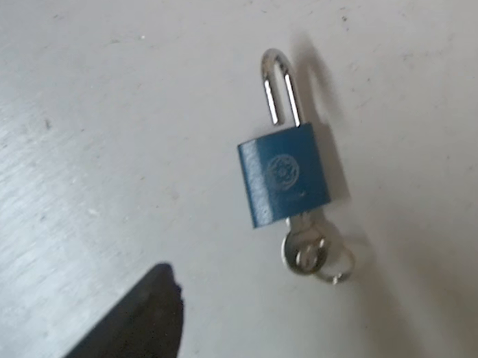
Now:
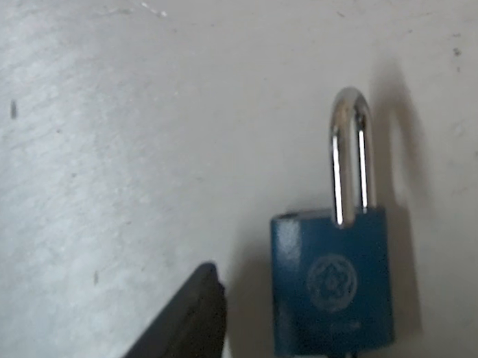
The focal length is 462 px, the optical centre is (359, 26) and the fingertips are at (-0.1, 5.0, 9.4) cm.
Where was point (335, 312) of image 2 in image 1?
[287, 189]
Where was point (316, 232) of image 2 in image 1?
[267, 144]
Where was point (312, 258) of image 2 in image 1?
[267, 160]
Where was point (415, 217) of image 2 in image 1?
[334, 128]
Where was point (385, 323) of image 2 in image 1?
[322, 190]
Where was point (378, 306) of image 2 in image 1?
[315, 180]
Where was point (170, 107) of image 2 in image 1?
[157, 97]
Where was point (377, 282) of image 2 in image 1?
[312, 165]
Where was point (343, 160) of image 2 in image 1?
[274, 92]
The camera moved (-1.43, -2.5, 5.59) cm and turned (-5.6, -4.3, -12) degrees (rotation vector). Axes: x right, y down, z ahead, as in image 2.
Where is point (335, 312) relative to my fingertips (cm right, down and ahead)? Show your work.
Same point in image 1: (287, 189)
Lens distortion: small
Corrected for the turn = (287, 189) rotated by (5.6, 4.3, 12) degrees = (297, 124)
Parallax in y = 124 − 312 = -188 px
Pixels from centre = 124 − 26 = 98 px
Depth = (focal length × move down − pixels from centre × move ahead) / parallax = (462 × (-2.5) − 98 × 5.59) / (-188) = (-1155 − 547.82) / (-188) = -1702.82 / (-188) = 9.1 cm
Right of the camera ≈ -0.5 cm
Down from the camera ≈ 5.3 cm
Offset = (right, down, depth) − fingertips = (-0.5, 5.3, 9.1) − (-0.1, 5.0, 9.4) = (-0.4, 0.3, -0.3) cm
Between the fingers? yes
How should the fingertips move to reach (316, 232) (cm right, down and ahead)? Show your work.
Same point in image 1: (267, 144)
Lens distortion: small
Corrected for the turn = (267, 144) rotated by (5.6, 4.3, 12) degrees = (287, 79)
Parallax in y = 79 − 232 = -153 px
Pixels from centre = 79 − 26 = 53 px
Depth = (focal length × move down − pixels from centre × move ahead) / parallax = (462 × (-2.5) − 53 × 5.59) / (-153) = (-1155 − 296.27) / (-153) = -1451.27 / (-153) = 9.5 cm
Right of the camera ≈ -0.9 cm
Down from the camera ≈ 4.0 cm
Offset = (right, down, depth) − fingertips = (-0.9, 4.0, 9.5) − (-0.1, 5.0, 9.4) = (-0.8, -1.0, 0.1) cm
Between the fingers? maybe
